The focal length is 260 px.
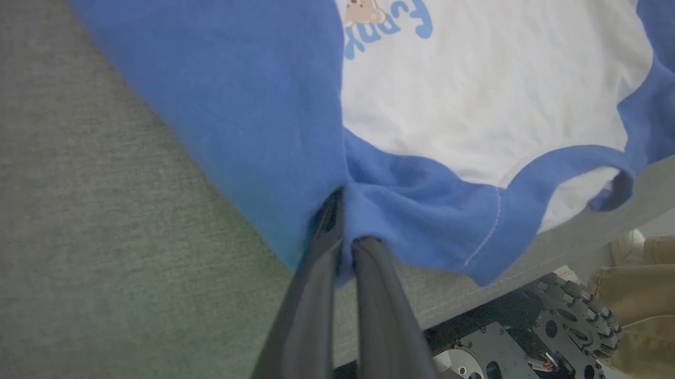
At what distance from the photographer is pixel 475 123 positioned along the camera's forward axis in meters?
0.15

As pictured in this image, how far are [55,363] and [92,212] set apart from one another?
5.6cm

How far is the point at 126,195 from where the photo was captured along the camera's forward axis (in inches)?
3.61

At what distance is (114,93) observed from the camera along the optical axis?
0.09m

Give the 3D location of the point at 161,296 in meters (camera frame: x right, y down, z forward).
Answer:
(-0.065, 0.043, 0.094)

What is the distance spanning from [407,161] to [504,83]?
3.56 inches

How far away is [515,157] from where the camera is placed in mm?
156

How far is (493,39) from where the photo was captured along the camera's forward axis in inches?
6.20

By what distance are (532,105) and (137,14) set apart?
214 millimetres

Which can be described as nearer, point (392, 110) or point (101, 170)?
point (101, 170)

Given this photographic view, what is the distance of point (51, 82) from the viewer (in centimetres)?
8.6

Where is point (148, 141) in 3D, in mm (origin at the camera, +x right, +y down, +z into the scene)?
(-70, -15, 95)

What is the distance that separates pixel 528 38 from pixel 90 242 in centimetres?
25.9

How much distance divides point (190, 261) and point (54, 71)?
0.275 feet

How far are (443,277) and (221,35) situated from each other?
16.1 cm

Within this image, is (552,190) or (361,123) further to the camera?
(552,190)

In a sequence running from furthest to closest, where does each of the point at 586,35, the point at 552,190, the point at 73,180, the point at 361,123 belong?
the point at 586,35 > the point at 552,190 > the point at 361,123 > the point at 73,180

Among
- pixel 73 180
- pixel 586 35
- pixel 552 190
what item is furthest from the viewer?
pixel 586 35

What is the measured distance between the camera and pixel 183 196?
0.10 meters

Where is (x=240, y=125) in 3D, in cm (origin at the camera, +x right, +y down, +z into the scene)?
(-3.9, -2.3, 10.5)

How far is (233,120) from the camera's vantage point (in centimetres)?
10.4

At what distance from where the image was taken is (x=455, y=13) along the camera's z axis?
147mm

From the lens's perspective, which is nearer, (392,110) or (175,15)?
(175,15)
